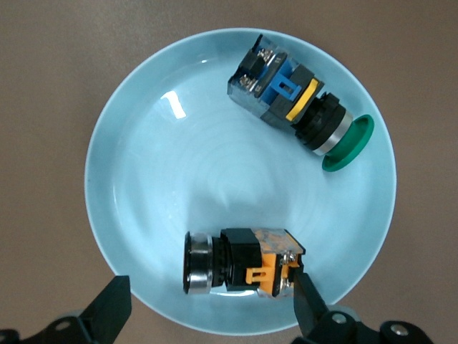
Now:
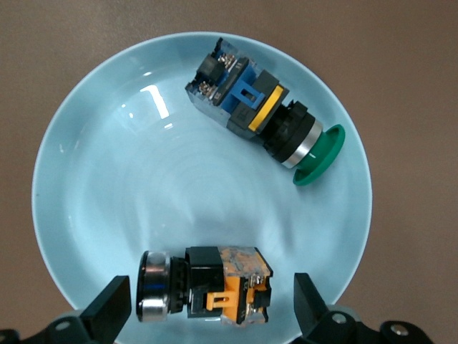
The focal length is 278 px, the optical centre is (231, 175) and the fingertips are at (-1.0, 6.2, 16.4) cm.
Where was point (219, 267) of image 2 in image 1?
[256, 246]
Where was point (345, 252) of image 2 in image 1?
[367, 237]
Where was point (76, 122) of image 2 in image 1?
[121, 115]
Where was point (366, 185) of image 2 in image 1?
[390, 173]
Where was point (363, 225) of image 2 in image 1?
[386, 211]
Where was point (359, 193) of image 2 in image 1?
[384, 180]
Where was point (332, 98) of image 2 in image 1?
[361, 90]
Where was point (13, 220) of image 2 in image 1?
[63, 204]
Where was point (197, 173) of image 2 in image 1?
[232, 160]
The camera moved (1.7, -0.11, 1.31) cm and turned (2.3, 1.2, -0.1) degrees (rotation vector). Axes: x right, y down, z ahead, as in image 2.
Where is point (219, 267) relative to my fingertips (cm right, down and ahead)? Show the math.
Match in image 1: (256, 246)
Lens distortion: small
With the camera's turn undone = (256, 246) rotated by (-2.3, -1.2, 0.1) degrees = (250, 258)
Disparity in x = 250 - 219 = 31 px
Pixels from centre = 250 - 231 = 19 px
Depth = (focal length * move right - pixels from centre * move ahead) / disparity = (278 * 1.7 - 19 * 1.31) / 31 = (472.6 - 24.89) / 31 = 447.71 / 31 = 14.4 cm
Right of the camera = (x - centre x) * depth / focal length = (219 - 231) * 14.4 / 278 = -0.6 cm
Down from the camera = (y - centre y) * depth / focal length = (267 - 175) * 14.4 / 278 = 4.8 cm
Offset = (right, down, depth) - fingertips = (-0.6, 4.8, 14.4) - (-1.0, 6.2, 16.4) = (0.4, -1.4, -2.0) cm
Would the fingertips close on that exact spot? maybe
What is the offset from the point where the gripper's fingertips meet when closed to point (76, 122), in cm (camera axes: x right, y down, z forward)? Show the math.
Match in image 1: (121, 115)
Lens distortion: small
With the camera's turn undone = (121, 115) rotated by (-2.3, -1.2, 0.1) degrees = (115, 126)
Disparity in x = 115 - 76 = 39 px
Pixels from centre = 115 - 231 = -116 px
Depth = (focal length * move right - pixels from centre * move ahead) / disparity = (278 * 1.7 - (-116) * 1.31) / 39 = (472.6 - (-151.96)) / 39 = 624.56 / 39 = 16.0 cm
Right of the camera = (x - centre x) * depth / focal length = (76 - 231) * 16.0 / 278 = -8.9 cm
Down from the camera = (y - centre y) * depth / focal length = (122 - 175) * 16.0 / 278 = -3.1 cm
Offset = (right, down, depth) - fingertips = (-8.9, -3.1, 16.0) - (-1.0, 6.2, 16.4) = (-7.9, -9.3, -0.4) cm
Would the fingertips close on that exact spot? no
